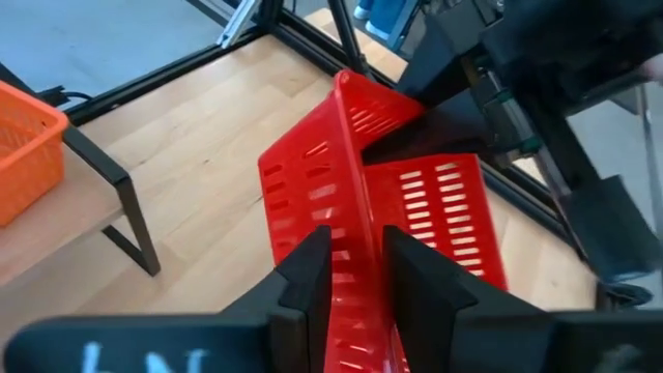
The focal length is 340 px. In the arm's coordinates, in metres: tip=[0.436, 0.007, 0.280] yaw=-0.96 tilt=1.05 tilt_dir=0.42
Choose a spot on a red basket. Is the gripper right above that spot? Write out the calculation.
Red basket: pixel (420, 195)
Where the gripper would land: (363, 244)
Gap right in the picture ≈ 0.072 m
Gap up in the picture ≈ 0.082 m
Picture right, in the arm's axes = (cos(yaw), sin(yaw)) = (cos(-0.96), sin(-0.96)) = (0.574, -0.819)
Picture up, in the arm's axes = (-sin(yaw), cos(yaw)) = (0.819, 0.574)
Move = gap right × picture right + gap up × picture up = 0.072 × (0.574, -0.819) + 0.082 × (0.819, 0.574) = (0.108, -0.012) m
New position = tip + move = (0.436, 0.007) + (0.108, -0.012) = (0.544, -0.005) m
Length of the move = √(0.108² + (-0.012)²) = 0.109 m
Lined up (within 0.02 m)? 0.109 ≥ 0.02, so no
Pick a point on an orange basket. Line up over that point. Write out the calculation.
Orange basket: pixel (33, 123)
Where the gripper would land: (363, 244)
Gap right in the picture ≈ -0.169 m
Gap up in the picture ≈ 0.101 m
Picture right, in the arm's axes = (cos(yaw), sin(yaw)) = (cos(-0.96), sin(-0.96)) = (0.574, -0.819)
Picture up, in the arm's axes = (-sin(yaw), cos(yaw)) = (0.819, 0.574)
Move = gap right × picture right + gap up × picture up = -0.169 × (0.574, -0.819) + 0.101 × (0.819, 0.574) = (-0.014, 0.196) m
New position = tip + move = (0.436, 0.007) + (-0.014, 0.196) = (0.422, 0.203) m
Length of the move = √((-0.014)² + 0.196²) = 0.196 m
Already lined up (within 0.02 m)? 0.196 ≥ 0.02, so no
